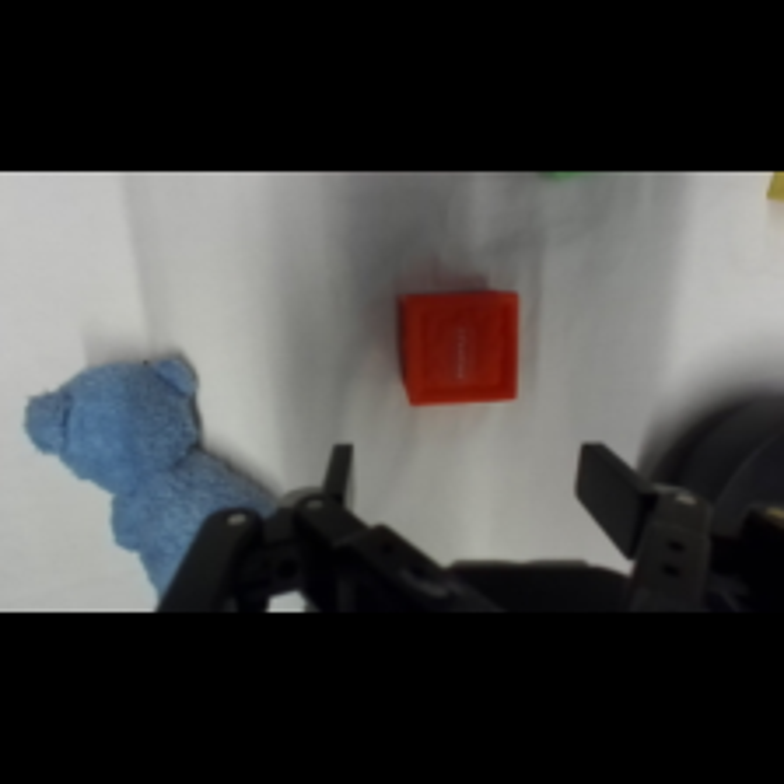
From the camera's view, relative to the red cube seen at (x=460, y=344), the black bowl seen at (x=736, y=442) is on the right.
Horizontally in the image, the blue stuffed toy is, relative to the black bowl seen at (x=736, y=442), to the left.
